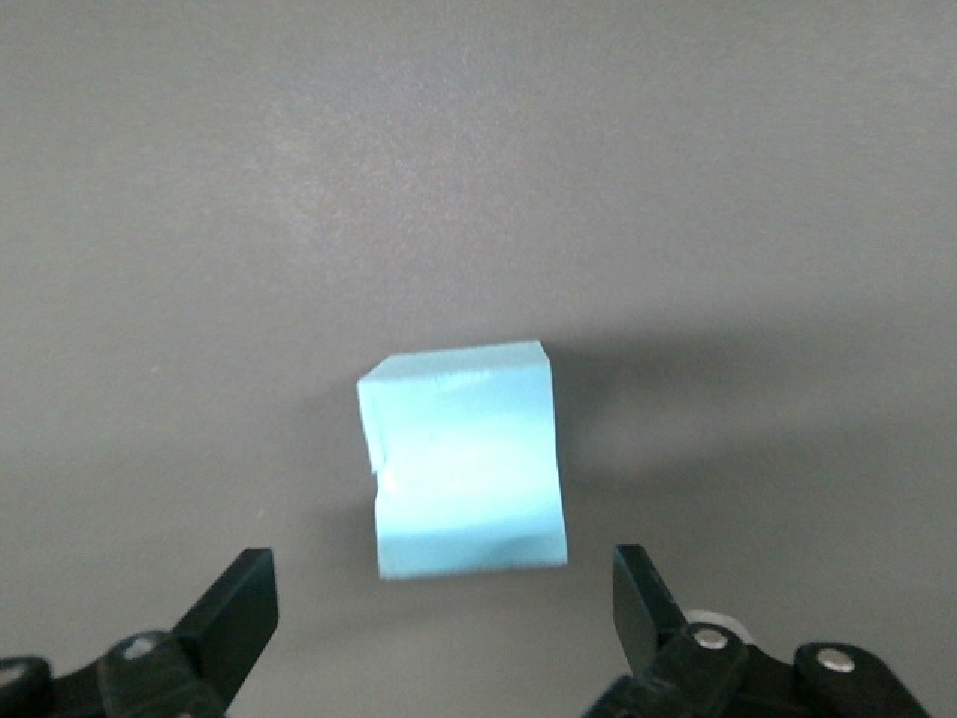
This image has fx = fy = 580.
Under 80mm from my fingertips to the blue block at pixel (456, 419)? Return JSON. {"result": true}
